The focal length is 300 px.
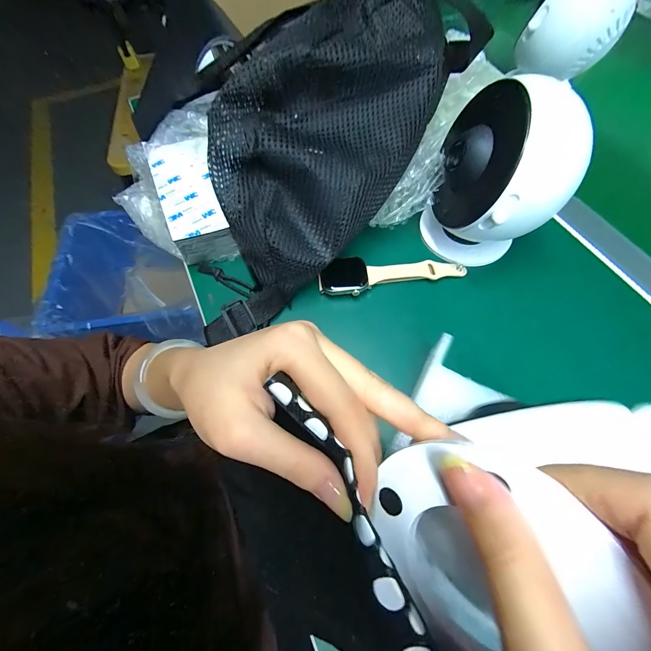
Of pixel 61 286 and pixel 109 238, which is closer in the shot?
pixel 61 286

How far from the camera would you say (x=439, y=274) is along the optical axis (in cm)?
26.5

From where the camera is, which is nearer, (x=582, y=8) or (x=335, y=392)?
(x=335, y=392)

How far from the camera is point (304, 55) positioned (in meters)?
0.195

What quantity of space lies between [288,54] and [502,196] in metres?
0.167

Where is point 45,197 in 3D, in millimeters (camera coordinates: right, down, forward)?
(-754, -346, 824)

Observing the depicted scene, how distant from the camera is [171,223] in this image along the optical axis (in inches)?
10.05

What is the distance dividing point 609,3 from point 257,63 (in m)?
0.369

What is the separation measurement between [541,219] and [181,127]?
0.329 meters

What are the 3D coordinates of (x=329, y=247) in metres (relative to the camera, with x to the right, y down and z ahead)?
(0.004, -0.061, 0.233)

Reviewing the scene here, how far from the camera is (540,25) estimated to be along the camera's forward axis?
0.320 meters

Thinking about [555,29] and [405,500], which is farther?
[555,29]

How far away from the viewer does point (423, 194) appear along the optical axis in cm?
25.4

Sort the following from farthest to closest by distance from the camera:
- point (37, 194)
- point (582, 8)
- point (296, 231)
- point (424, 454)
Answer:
point (37, 194)
point (582, 8)
point (296, 231)
point (424, 454)

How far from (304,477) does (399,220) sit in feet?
0.728

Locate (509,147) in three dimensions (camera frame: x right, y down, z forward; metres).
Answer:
(0.117, -0.113, 0.188)

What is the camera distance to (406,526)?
10.9 cm

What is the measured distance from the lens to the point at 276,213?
0.212 m

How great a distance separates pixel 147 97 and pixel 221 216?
282 mm

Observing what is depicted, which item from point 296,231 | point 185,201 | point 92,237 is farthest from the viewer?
point 92,237

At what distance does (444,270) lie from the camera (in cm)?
26.8

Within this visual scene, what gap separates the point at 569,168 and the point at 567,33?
0.258 metres

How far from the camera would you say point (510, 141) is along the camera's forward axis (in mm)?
189
